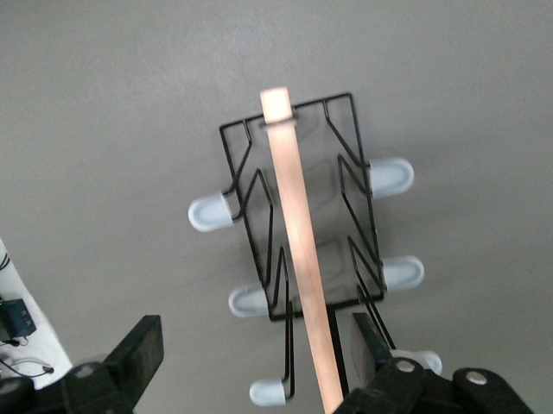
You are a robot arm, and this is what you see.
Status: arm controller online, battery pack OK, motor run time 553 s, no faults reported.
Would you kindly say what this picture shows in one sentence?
It shows a black wire rack with pale-tipped prongs and a wooden stick across it on a grey surface, seen from above a dark gripper.
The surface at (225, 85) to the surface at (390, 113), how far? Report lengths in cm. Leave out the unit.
16.1
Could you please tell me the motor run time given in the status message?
The motor run time is 553 s.
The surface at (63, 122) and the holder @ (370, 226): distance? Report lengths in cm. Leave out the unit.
33.0
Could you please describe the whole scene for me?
A black wire rack with pale, rounded tips on its prongs rests on a plain grey surface, with a light wooden stick lying across it. Dark gripper fingers reach in from the bottom edge. At the lower left, part of a white object with a small dark box and some wires can be seen.
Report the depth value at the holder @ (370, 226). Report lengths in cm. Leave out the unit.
35.4
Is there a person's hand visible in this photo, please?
No, there isn't.
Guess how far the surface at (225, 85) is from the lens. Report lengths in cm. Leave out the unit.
31.8
